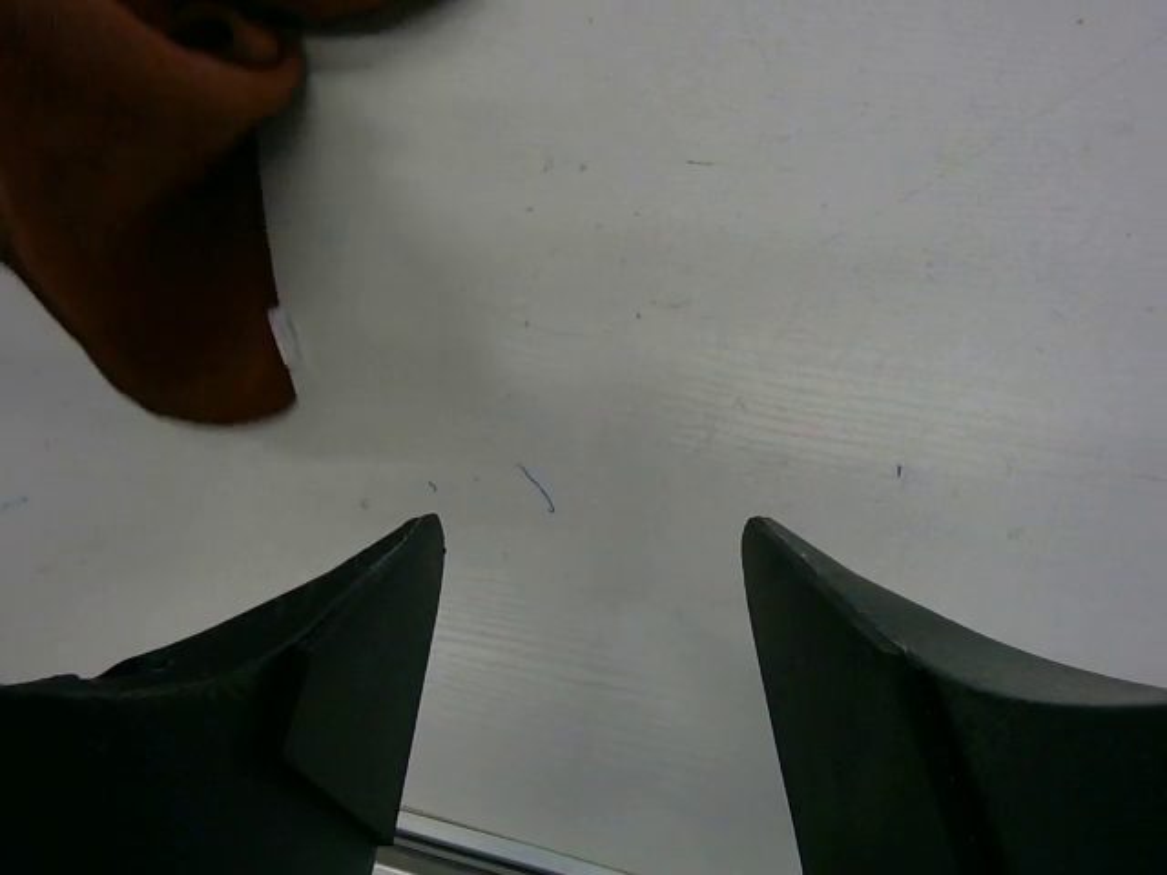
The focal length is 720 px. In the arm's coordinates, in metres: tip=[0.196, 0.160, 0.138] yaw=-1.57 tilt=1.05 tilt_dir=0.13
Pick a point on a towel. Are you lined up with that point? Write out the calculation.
Towel: pixel (135, 101)
Going straight down, the gripper lands at: (670, 548)
Offset right in the image ≈ -0.169 m
Offset up in the image ≈ 0.150 m
Image right, in the arm's axes = (cos(yaw), sin(yaw)) = (cos(-1.57), sin(-1.57)) = (0.001, -1.000)
Image up, in the arm's axes = (-sin(yaw), cos(yaw)) = (1.000, 0.001)
Move = offset right × image right + offset up × image up = -0.169 × (0.001, -1.000) + 0.150 × (1.000, 0.001) = (0.150, 0.169) m
New position = tip + move = (0.196, 0.160) + (0.150, 0.169) = (0.346, 0.329) m
Length of the move = √(0.150² + 0.169²) = 0.226 m
Lined up (within 0.02 m)? 0.226 ≥ 0.02, so no
